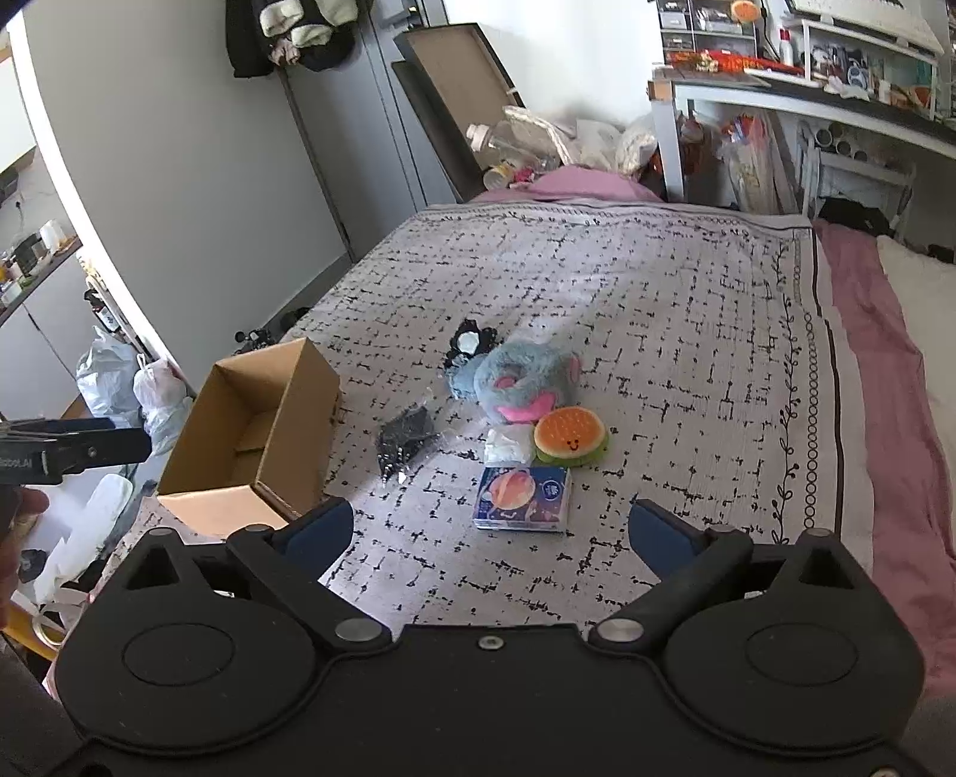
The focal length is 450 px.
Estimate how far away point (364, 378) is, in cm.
55.2
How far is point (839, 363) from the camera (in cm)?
37.9
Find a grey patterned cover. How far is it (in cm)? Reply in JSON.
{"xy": [628, 287], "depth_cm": 53.7}
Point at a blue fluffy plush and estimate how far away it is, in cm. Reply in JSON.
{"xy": [526, 380], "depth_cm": 37.9}
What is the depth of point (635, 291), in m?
0.523
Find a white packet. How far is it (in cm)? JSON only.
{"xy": [508, 447], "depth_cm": 37.7}
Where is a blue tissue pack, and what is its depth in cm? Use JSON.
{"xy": [524, 499], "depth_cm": 33.9}
